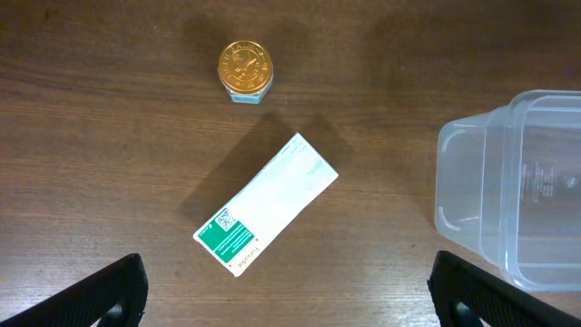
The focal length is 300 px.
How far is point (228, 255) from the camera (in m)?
0.24
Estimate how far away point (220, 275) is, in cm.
26.8
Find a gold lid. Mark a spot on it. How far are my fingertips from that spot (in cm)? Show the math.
Where the fingertips would meet: at (288, 268), depth ≈ 9.5 cm
Gold lid: at (245, 64), depth ≈ 21.7 cm
Ahead = object depth − fingertip depth = 21.7 − 9.5 = 12.2 cm
Right of the fingertips ≈ -3.3 cm
Down from the fingertips ≈ -10.7 cm
Total distance = √(ahead² + right² + down²) = √(12.2² + (-3.3)² + (-10.7)²) = 16.6 cm
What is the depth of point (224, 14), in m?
0.27
